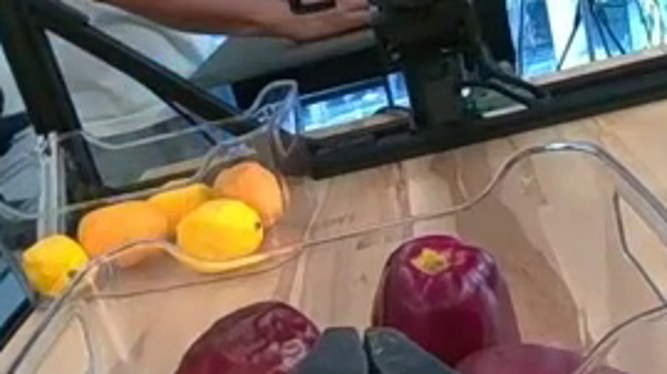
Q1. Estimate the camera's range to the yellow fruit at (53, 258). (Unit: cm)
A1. Roughly 63.5 centimeters

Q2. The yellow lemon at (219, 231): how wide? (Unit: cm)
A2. Roughly 6.7 centimeters

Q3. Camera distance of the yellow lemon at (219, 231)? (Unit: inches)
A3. Roughly 24.1 inches

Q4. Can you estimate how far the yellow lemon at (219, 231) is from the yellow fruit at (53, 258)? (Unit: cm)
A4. Roughly 13.7 centimeters

